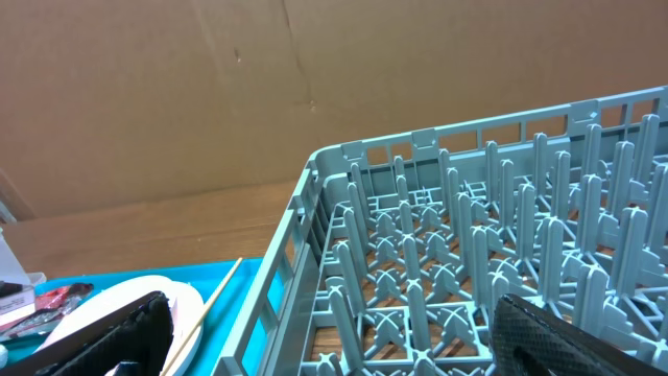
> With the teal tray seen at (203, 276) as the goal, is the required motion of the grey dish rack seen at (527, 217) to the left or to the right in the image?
Left.
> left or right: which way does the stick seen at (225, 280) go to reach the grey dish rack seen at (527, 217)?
Right.
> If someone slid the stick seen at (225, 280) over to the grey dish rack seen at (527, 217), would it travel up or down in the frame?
Up.
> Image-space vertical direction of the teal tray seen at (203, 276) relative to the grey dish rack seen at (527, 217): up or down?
Down.
